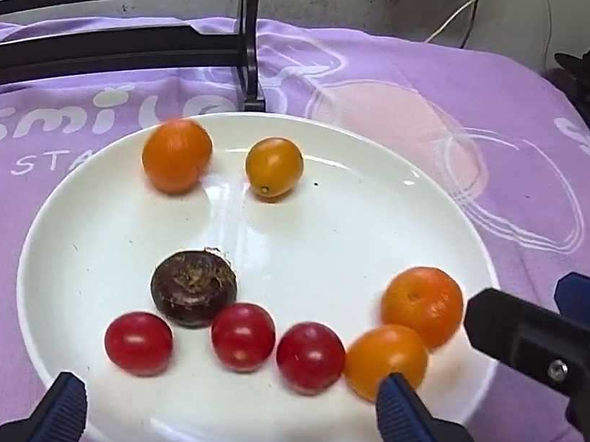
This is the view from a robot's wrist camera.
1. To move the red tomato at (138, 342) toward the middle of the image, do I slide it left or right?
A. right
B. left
A
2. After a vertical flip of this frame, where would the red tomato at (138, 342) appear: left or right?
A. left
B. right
A
